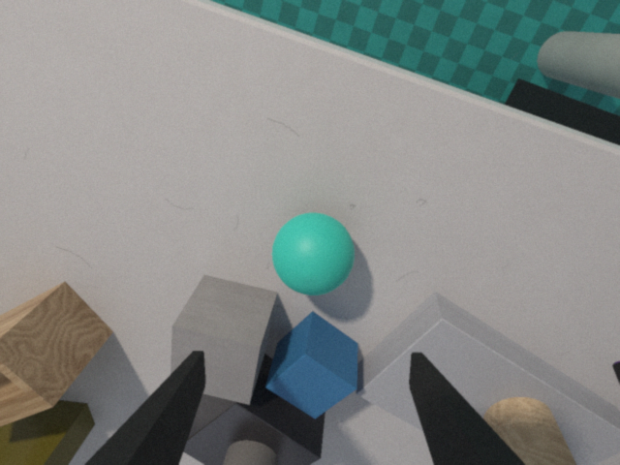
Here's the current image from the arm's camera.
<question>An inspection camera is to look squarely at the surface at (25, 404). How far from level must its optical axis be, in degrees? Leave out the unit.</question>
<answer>90</answer>
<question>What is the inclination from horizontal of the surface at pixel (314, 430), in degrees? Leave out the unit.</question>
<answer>90</answer>
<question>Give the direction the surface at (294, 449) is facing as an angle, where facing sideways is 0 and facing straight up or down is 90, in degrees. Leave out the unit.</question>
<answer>89</answer>
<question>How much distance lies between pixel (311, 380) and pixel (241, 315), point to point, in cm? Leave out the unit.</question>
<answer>5.5</answer>
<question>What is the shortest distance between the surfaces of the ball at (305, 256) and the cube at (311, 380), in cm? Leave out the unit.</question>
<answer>3.4</answer>
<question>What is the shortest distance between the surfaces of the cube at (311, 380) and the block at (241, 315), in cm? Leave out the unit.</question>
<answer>0.7</answer>
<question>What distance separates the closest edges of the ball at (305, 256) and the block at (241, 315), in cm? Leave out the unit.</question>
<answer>2.8</answer>
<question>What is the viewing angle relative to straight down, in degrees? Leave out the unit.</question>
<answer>29</answer>
